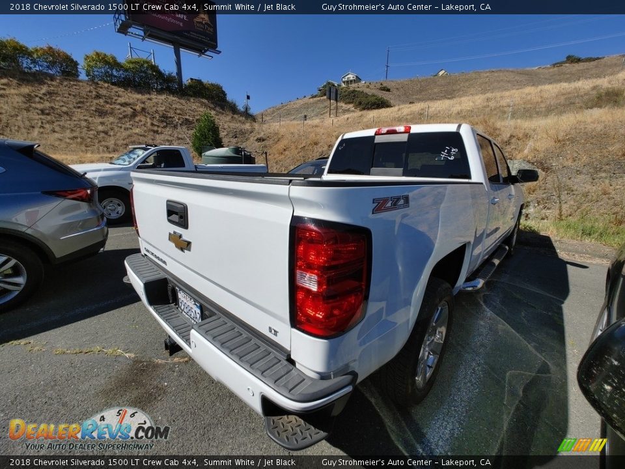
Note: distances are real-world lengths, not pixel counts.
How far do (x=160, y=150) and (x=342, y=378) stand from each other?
8299 mm

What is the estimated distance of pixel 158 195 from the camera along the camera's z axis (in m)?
2.02

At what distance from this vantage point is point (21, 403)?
1.89 meters

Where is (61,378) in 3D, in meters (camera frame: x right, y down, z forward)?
(-1.98, 1.13, 2.13)

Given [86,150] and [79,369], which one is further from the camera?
[86,150]

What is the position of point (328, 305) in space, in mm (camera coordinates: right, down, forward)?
(68, 303, 1146)

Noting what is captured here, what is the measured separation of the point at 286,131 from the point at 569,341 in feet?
85.0

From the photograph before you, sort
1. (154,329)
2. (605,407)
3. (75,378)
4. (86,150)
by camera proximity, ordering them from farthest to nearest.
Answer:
(86,150), (154,329), (75,378), (605,407)

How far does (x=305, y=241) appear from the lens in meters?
1.13

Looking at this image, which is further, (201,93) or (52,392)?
(201,93)

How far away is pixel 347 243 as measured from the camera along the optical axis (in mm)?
1136

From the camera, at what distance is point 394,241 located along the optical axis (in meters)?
1.33

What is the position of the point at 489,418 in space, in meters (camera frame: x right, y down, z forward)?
(1.22, 1.27, 1.86)

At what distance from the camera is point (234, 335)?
1483 millimetres

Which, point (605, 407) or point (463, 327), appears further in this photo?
point (463, 327)

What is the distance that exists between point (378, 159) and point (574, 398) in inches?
111

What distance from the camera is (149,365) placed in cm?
227

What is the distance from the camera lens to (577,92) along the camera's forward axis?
19.2m

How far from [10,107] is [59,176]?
32494 millimetres

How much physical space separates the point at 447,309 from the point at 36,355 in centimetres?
354

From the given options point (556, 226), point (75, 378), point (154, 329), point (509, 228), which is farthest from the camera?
point (556, 226)

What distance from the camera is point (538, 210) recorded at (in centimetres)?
860

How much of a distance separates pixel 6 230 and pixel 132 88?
3902 centimetres
